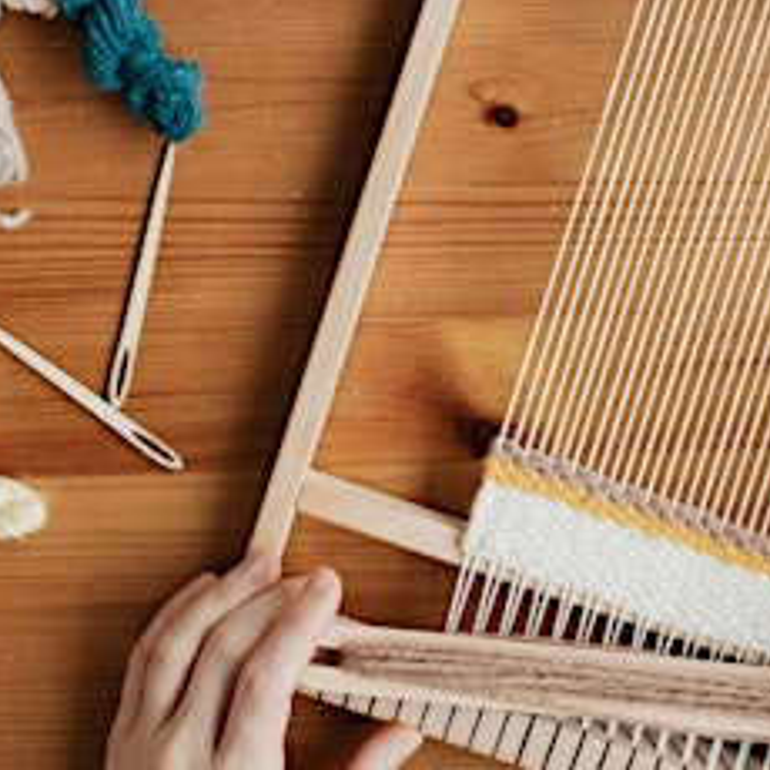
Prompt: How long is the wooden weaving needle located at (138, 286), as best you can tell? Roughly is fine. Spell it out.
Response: Nine centimetres.

